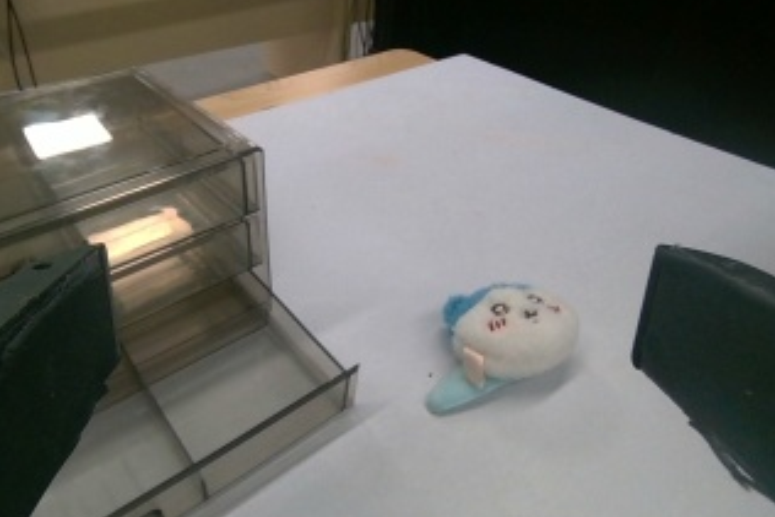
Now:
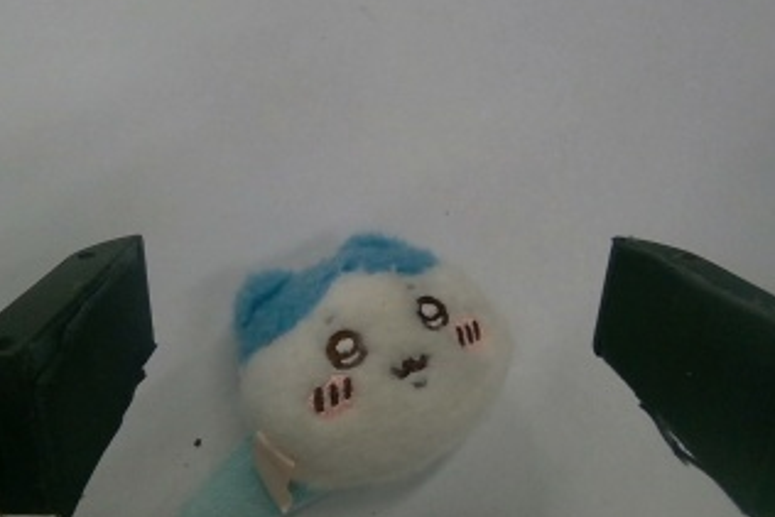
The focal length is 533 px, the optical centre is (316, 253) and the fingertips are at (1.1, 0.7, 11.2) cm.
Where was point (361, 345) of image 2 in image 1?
[506, 307]
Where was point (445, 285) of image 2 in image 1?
[539, 292]
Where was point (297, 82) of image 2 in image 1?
[448, 241]
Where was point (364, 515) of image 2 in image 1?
[520, 408]
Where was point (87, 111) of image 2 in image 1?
[353, 253]
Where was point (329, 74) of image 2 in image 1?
[463, 238]
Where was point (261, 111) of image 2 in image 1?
[432, 252]
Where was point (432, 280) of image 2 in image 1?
[533, 290]
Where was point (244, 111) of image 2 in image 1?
[424, 252]
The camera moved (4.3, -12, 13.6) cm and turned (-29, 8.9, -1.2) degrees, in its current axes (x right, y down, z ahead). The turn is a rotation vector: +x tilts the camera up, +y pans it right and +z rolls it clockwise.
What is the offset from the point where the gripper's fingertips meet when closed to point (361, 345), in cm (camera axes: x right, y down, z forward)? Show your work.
In image 1: (506, 307)
Lens distortion: small
With the camera's turn undone = (506, 307) rotated by (29, -8.9, 1.2) degrees = (428, 31)
Shift in y = 31 - 345 = -314 px
Pixels from centre = 31 - 253 = -222 px
Depth = (focal length · move down - pixels from centre · move ahead) / shift = (533 · (-12) - (-222) · 13.6) / (-314) = (-6396 - (-3019.2)) / (-314) = -3376.8 / (-314) = 10.8 cm
Right of the camera = (x - centre x) · depth / focal length = (361 - 316) · 10.8 / 533 = 0.9 cm
Down from the camera = (y - centre y) · depth / focal length = (345 - 253) · 10.8 / 533 = 1.9 cm
From the fingertips = (right, down, depth) - fingertips = (0.9, 1.9, 10.8) - (1.1, 0.7, 11.2) = (-0.2, 1.2, -0.4) cm
If I closed now, would that point be between the fingertips? yes
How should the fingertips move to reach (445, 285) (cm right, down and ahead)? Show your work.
In image 1: (539, 292)
Lens distortion: small
With the camera's turn undone = (539, 292) rotated by (29, -8.9, 1.2) degrees = (463, 16)
Shift in y = 16 - 285 = -269 px
Pixels from centre = 16 - 253 = -237 px
Depth = (focal length · move down - pixels from centre · move ahead) / shift = (533 · (-12) - (-237) · 13.6) / (-269) = (-6396 - (-3223.2)) / (-269) = -3172.8 / (-269) = 11.8 cm
Right of the camera = (x - centre x) · depth / focal length = (445 - 316) · 11.8 / 533 = 2.9 cm
Down from the camera = (y - centre y) · depth / focal length = (285 - 253) · 11.8 / 533 = 0.7 cm
From the fingertips = (right, down, depth) - fingertips = (2.9, 0.7, 11.8) - (1.1, 0.7, 11.2) = (1.8, 0.0, 0.6) cm
If I closed now, would that point be between the fingertips? maybe
